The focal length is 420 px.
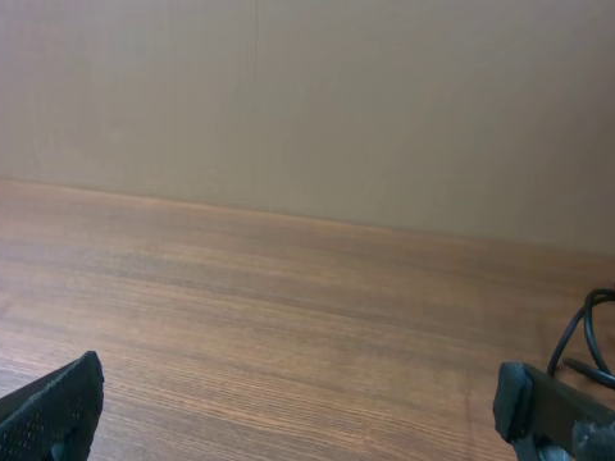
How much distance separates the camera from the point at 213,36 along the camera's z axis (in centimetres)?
57.3

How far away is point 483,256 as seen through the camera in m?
0.56

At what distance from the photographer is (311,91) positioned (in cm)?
57.7

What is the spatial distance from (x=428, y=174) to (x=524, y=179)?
128mm

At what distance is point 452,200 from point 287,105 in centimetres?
27.3

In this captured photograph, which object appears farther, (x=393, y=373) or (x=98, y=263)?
(x=98, y=263)

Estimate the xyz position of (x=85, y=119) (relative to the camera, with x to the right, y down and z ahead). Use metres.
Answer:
(-0.359, -0.179, 0.666)

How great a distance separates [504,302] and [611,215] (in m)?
0.24

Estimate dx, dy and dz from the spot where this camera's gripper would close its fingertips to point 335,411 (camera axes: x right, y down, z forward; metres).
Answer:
(0.021, 0.103, 0.221)

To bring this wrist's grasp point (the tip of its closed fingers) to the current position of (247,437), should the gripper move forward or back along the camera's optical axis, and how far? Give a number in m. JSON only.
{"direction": "forward", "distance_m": 0.198}

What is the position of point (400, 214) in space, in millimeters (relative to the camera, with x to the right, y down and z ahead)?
(139, -24, 623)

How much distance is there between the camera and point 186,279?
47.2 centimetres

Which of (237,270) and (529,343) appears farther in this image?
(237,270)

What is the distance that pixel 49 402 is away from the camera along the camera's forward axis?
0.07 m

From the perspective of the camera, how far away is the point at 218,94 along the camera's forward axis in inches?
23.81

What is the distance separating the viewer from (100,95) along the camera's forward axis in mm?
644

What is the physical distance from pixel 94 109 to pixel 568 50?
67.3cm

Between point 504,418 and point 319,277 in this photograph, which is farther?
point 319,277

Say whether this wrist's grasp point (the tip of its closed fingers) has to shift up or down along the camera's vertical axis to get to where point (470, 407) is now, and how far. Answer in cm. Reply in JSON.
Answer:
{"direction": "down", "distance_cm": 10.5}

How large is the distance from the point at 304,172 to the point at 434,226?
0.692ft

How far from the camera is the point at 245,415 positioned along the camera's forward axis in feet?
1.02

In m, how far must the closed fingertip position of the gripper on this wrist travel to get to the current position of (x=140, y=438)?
0.25

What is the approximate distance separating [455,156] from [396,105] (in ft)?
0.35

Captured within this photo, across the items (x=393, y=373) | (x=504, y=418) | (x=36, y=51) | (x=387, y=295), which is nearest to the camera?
(x=504, y=418)

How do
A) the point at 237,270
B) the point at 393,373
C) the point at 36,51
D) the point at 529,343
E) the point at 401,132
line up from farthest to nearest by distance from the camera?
the point at 36,51, the point at 401,132, the point at 237,270, the point at 529,343, the point at 393,373

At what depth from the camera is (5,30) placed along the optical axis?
0.63 m

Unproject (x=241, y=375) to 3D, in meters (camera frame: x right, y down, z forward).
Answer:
(-0.055, 0.121, 0.346)
